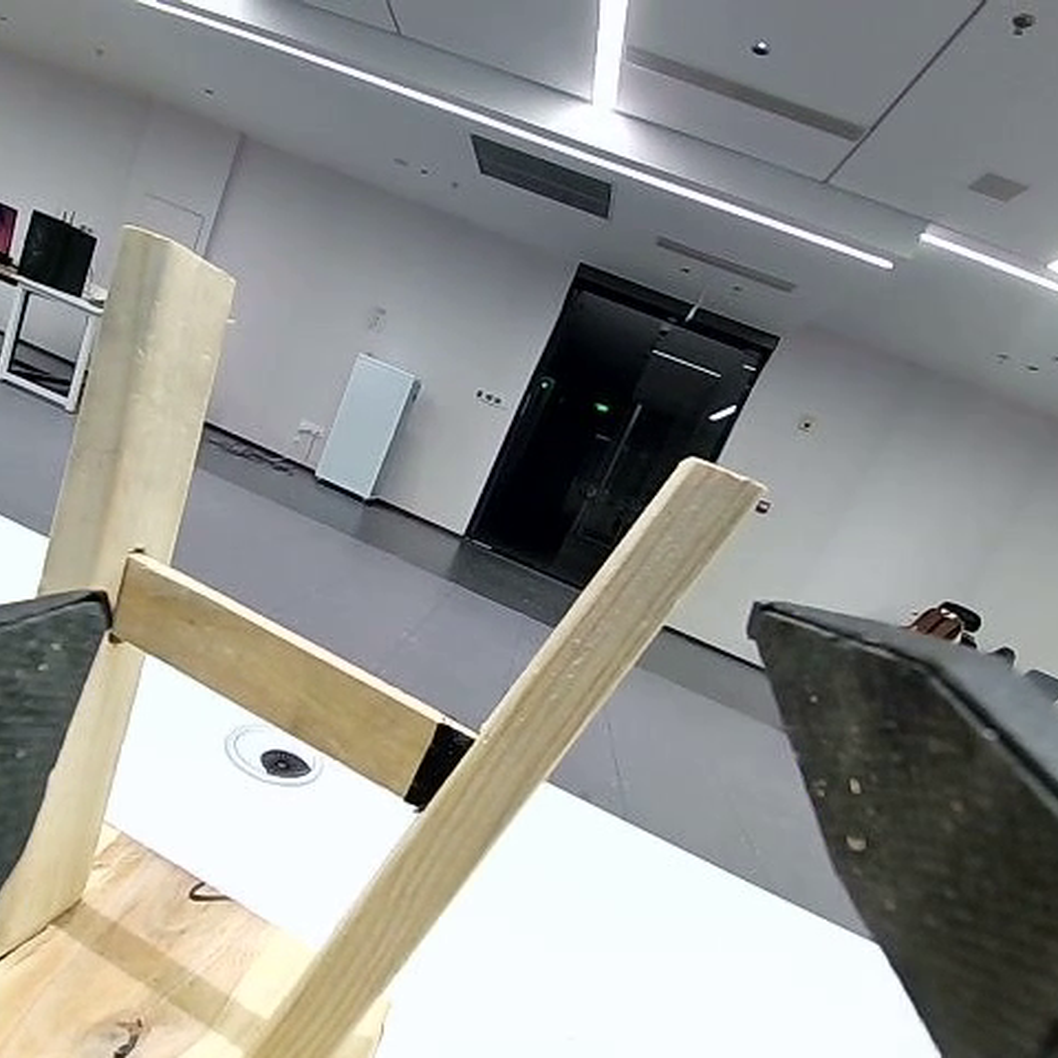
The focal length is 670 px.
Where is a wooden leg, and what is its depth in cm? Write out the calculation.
Position in the image: (611, 622)
Endpoints: (475, 748), (533, 792)
Span in the image = sqrt((533 - 475)^2 + (792 - 748)^2) = 73 px
Actual span ≈ 1.8 cm
Depth = focal length * actual span / span in the image = 670 * 1.8 / 73 = 16.5 cm
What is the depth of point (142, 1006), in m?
0.234
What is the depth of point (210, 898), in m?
0.286
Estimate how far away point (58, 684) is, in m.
0.086
